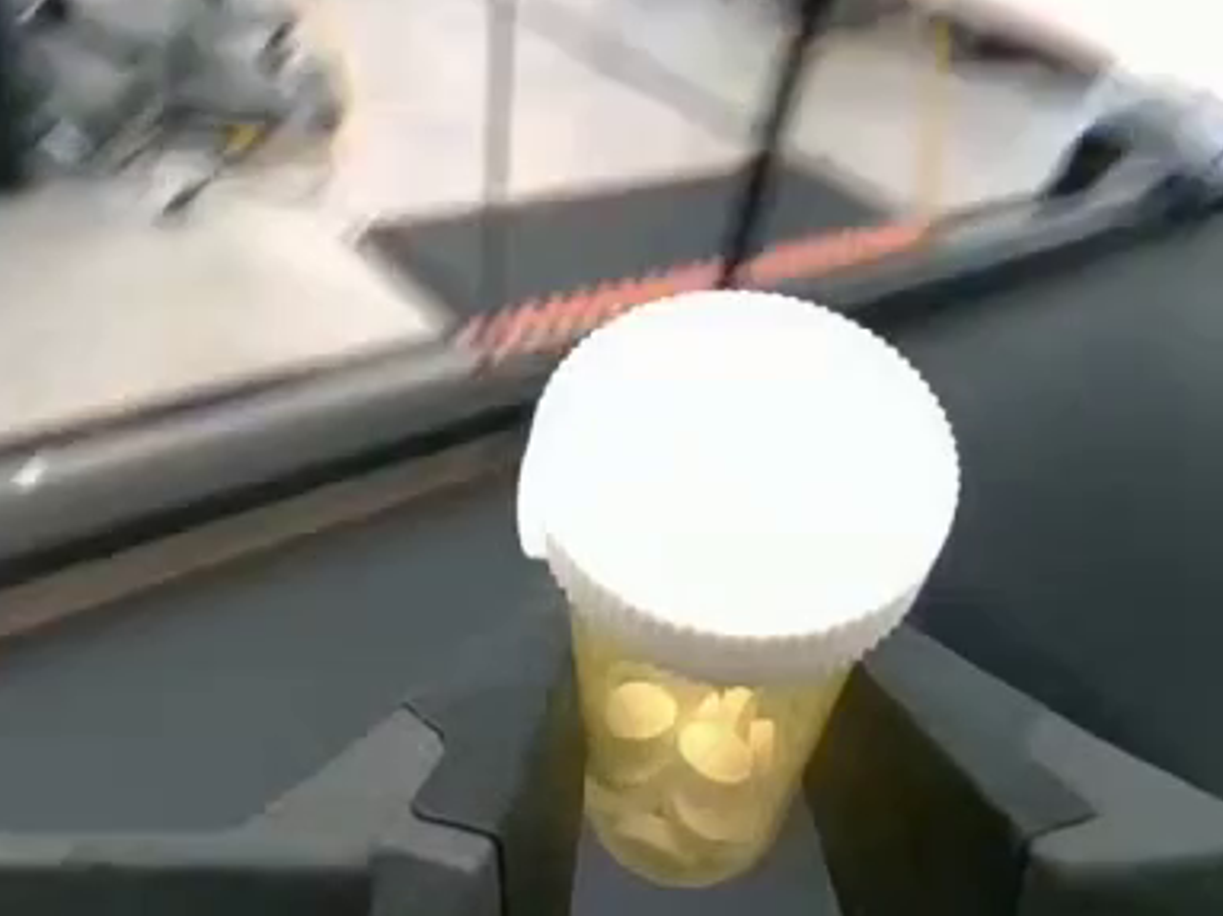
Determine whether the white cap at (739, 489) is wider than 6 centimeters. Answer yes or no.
no
